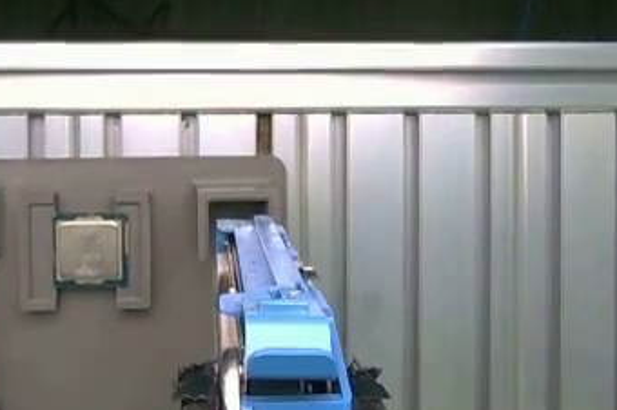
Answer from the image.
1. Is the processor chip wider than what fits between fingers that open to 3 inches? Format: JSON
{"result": false}
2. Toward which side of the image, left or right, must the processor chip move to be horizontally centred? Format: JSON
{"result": "right"}
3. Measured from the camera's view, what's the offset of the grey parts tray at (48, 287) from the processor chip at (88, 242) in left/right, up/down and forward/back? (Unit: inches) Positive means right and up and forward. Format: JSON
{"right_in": -0.8, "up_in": -0.9, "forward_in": 0.1}
